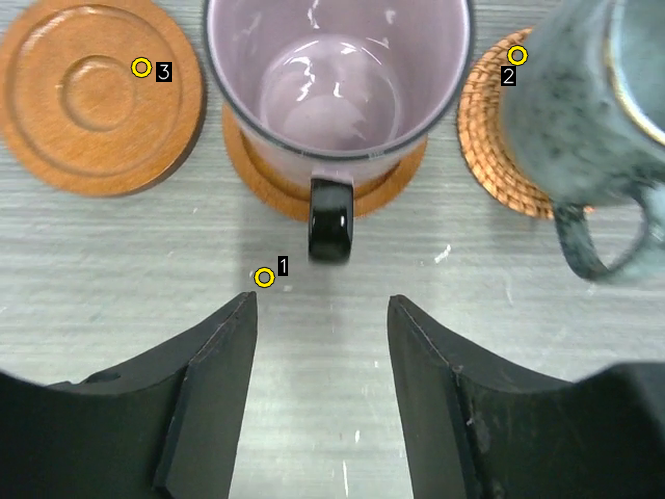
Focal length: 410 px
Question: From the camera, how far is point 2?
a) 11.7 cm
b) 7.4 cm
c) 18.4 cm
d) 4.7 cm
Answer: c)

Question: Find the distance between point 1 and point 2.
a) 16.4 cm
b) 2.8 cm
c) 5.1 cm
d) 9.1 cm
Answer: a)

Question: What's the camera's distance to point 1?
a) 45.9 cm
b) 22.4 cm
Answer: b)

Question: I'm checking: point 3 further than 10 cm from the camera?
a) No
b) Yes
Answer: b)

